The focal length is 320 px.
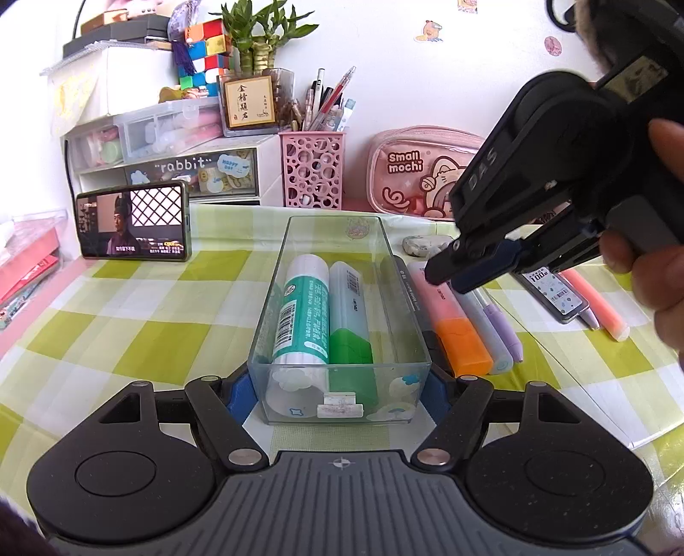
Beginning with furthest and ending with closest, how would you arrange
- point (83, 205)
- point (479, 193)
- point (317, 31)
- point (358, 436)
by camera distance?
1. point (317, 31)
2. point (83, 205)
3. point (358, 436)
4. point (479, 193)

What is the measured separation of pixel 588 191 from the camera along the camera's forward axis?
0.308ft

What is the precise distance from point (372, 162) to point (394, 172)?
0.085 ft

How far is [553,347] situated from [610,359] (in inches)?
2.17

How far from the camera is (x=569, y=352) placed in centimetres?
18.3

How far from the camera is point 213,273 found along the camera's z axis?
10.29 inches

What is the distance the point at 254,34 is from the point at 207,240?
0.260 meters

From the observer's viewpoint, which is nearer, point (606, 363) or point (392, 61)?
point (606, 363)

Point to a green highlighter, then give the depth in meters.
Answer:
[349, 312], 0.184 meters

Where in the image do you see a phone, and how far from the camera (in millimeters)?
[132,220], 267 millimeters

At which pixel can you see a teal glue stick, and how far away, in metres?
(301, 309), 0.170 metres

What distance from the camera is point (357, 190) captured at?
1.364 ft

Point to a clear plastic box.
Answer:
(399, 273)

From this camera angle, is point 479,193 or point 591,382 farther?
point 591,382

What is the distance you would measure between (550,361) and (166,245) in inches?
13.21

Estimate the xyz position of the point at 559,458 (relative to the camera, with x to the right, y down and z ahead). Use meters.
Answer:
(0.048, 0.038, 0.051)

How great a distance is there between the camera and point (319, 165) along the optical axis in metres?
0.355

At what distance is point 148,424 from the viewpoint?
6.5cm

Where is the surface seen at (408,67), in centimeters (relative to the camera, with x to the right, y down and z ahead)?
(8.6, -28.6, 33.5)

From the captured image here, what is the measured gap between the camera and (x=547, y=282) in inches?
9.42

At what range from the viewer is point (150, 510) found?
0.132 ft
